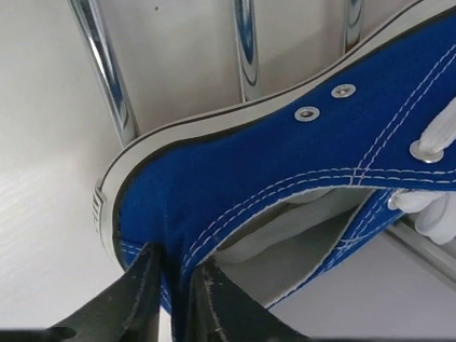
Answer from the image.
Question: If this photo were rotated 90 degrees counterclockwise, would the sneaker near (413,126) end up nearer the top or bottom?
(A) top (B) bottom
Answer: (A) top

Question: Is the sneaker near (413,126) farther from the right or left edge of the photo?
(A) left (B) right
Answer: (A) left

